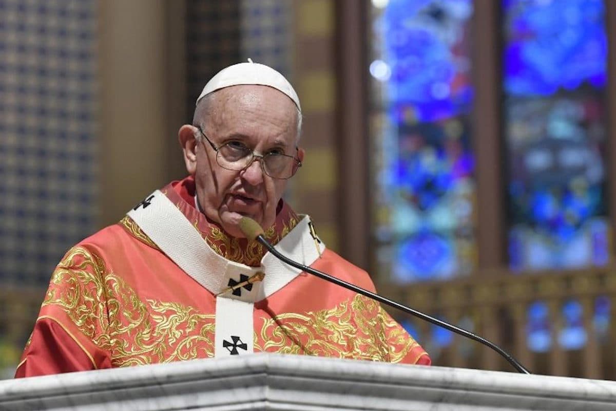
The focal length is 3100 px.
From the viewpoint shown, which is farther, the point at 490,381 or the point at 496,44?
the point at 496,44

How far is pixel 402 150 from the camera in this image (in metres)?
15.5

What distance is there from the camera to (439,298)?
1389 cm

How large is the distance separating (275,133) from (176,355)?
2.02 feet

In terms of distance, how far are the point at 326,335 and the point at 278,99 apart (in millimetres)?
541

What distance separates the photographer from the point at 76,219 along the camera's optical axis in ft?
50.8

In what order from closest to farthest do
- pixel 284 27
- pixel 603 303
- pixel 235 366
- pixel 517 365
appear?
pixel 235 366 < pixel 517 365 < pixel 603 303 < pixel 284 27

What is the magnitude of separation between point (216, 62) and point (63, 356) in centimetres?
1059

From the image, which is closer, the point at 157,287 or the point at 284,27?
the point at 157,287

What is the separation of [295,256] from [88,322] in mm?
1050

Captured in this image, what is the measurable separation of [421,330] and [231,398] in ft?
30.7

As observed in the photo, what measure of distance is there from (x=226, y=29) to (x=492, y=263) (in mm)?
2685

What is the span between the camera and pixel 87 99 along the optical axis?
1580 cm

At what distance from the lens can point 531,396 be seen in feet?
15.5

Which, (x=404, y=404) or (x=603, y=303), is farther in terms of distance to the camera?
(x=603, y=303)

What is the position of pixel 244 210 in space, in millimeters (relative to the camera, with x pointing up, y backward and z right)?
(-11, -6777, -139)

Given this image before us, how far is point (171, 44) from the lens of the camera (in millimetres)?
16578

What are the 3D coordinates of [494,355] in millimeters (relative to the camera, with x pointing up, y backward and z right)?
(-639, -13187, 792)

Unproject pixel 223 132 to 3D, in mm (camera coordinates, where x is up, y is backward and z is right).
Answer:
(162, -6840, -186)

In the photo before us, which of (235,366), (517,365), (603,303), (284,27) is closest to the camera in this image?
(235,366)

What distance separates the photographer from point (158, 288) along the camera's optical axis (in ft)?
22.2

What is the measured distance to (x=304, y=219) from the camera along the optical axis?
7.42m

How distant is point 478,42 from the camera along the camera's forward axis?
15.4m
